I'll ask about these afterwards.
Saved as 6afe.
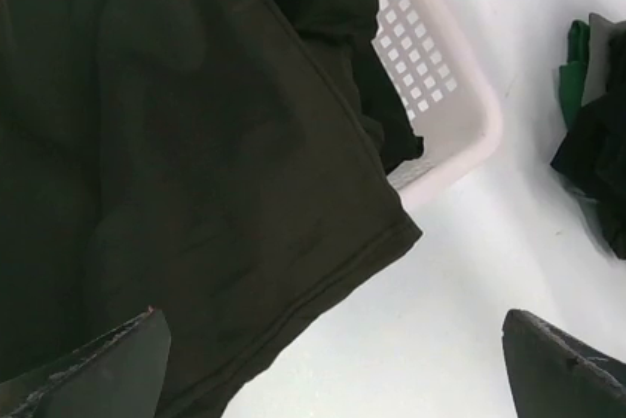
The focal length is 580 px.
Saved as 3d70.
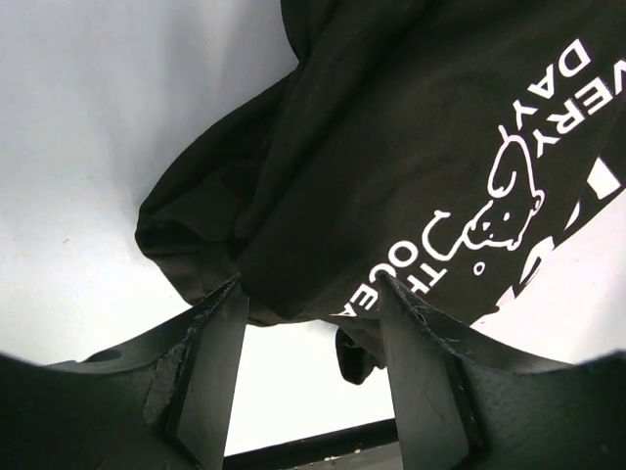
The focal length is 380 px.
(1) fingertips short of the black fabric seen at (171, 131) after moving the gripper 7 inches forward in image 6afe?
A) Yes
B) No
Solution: B
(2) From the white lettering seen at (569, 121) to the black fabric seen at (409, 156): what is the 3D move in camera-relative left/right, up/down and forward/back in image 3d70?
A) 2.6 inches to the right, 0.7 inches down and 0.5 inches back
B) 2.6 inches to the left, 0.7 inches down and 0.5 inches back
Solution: B
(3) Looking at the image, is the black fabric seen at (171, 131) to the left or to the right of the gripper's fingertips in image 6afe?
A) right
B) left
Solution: B
